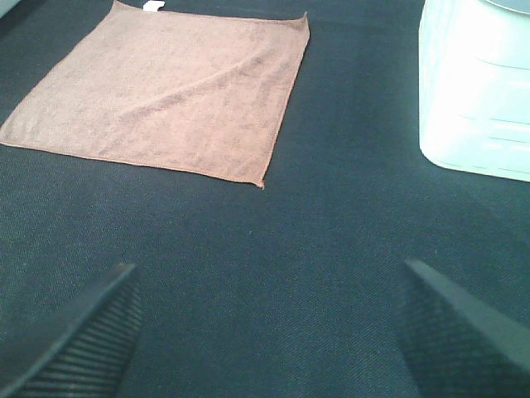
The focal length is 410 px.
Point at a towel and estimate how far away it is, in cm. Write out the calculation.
Position in the image: (170, 90)
Edge pixels: (58, 63), (286, 101)
Span in the image = √((286 − 58)² + (101 − 63)²) = 231 px
Actual span ≈ 32.7 cm
Depth = focal length × actual span ÷ span in the image = 410 × 32.7 ÷ 231 = 58.0 cm
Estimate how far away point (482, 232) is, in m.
0.421
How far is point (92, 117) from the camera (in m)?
0.523
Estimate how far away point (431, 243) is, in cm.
41.3
